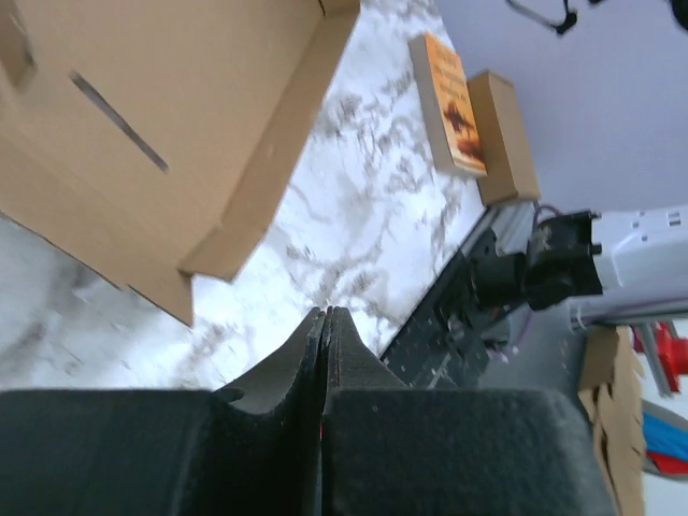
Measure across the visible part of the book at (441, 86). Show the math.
Actual span ≈ 18.4 cm
Edges: (429, 34), (462, 174)
Span in pixels = √((462 − 429)² + (174 − 34)²) = 144 px
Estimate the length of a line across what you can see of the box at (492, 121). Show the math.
Actual span ≈ 18.5 cm
Edges: (481, 73), (512, 202)
Span in pixels = √((512 − 481)² + (202 − 73)²) = 133 px
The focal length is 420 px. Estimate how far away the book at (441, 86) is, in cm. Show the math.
Depth = focal length × actual span / span in pixels = 420 × 18.4 / 144 = 53.7 cm
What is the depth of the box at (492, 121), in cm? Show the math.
Depth = focal length × actual span / span in pixels = 420 × 18.5 / 133 = 58.4 cm
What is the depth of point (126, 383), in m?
0.227
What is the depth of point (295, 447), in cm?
6.0
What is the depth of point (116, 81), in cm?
16.8
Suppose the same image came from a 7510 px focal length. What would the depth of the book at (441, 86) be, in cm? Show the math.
Depth = focal length × actual span / span in pixels = 7510 × 18.4 / 144 = 959.6 cm
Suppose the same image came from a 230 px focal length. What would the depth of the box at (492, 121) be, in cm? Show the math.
Depth = focal length × actual span / span in pixels = 230 × 18.5 / 133 = 32.0 cm
